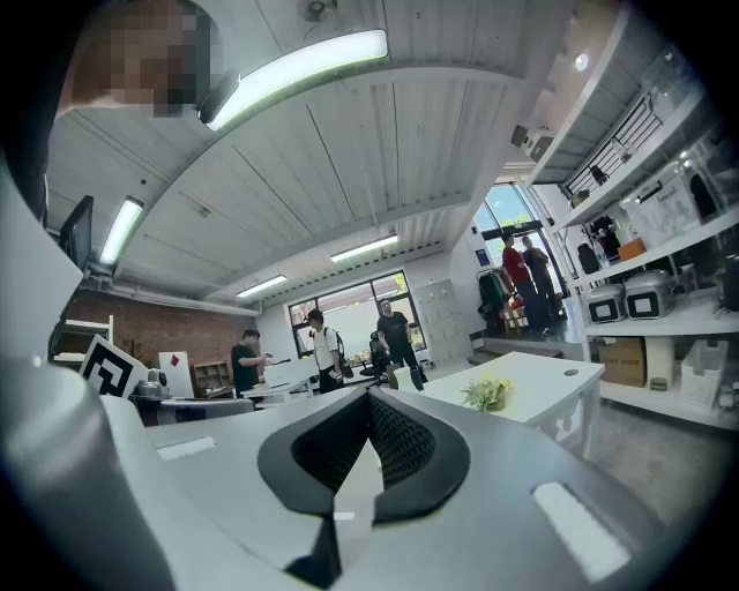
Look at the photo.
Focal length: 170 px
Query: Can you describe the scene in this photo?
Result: This is a fisheye view of a bright indoor workspace with a white ceiling, strip lights, and large windows. Several people are standing around the room, some near a desk and others by the doorway. There are white tables in the middle and shelves holding various items on the right.
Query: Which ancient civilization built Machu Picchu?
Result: Machu Picchu was built by the Inca civilization.
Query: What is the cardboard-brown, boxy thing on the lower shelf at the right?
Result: A cardboard box.
Query: Camera distance of the flowers at pixel (485, 395)?
Result: 0.44 metres
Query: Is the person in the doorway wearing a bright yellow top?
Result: No, the top is red.
